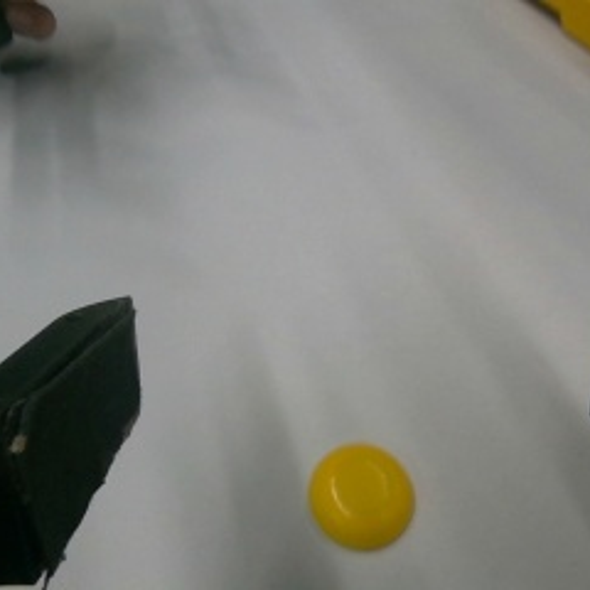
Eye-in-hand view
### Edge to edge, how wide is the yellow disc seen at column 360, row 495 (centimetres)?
Roughly 2.9 cm.

